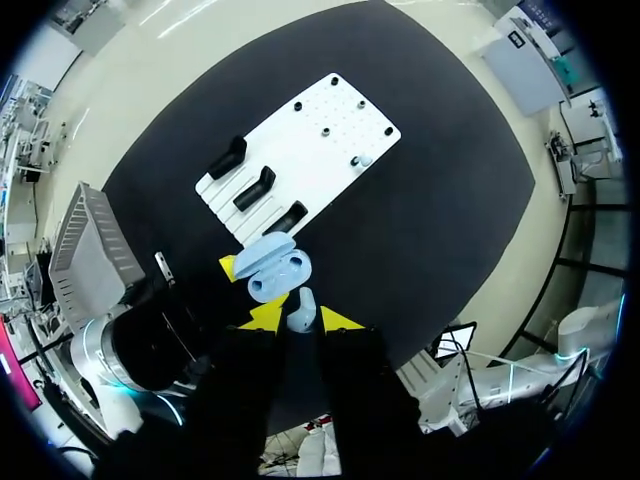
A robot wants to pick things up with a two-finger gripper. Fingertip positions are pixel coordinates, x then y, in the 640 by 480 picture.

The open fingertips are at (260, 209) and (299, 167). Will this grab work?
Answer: No

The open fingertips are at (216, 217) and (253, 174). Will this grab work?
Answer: No

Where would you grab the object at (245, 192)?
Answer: [[247, 181], [267, 202]]

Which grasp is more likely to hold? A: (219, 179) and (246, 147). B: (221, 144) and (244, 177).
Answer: B

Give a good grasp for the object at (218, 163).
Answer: [[221, 152], [242, 172]]

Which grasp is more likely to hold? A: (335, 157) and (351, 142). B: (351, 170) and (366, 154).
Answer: B

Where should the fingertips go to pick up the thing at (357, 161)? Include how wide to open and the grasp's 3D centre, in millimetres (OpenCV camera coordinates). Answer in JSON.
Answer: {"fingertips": [[354, 146], [366, 180]], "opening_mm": 53, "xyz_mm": [74, -101, 284]}

